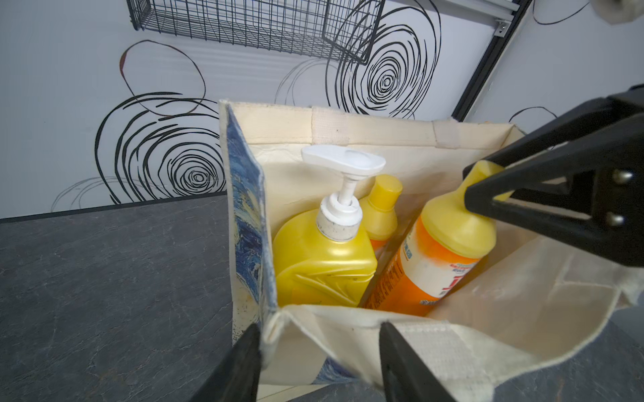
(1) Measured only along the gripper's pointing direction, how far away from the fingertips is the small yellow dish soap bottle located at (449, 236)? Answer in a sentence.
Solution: In the gripper's forward direction, the gap from the tips to the small yellow dish soap bottle located at (449, 236) measures 0.068 m.
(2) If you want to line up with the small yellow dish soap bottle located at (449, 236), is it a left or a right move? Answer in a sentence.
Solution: Relative to my fingers, the small yellow dish soap bottle located at (449, 236) is on my right.
